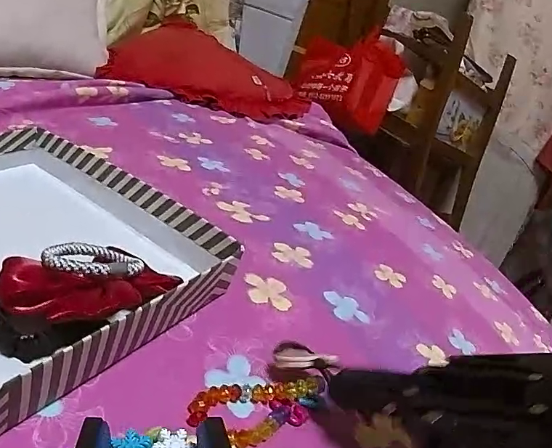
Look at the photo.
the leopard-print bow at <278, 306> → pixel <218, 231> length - not in this picture
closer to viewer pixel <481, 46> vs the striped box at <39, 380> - the striped box at <39, 380>
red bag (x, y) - <351, 79>
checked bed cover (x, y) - checked bed cover not found
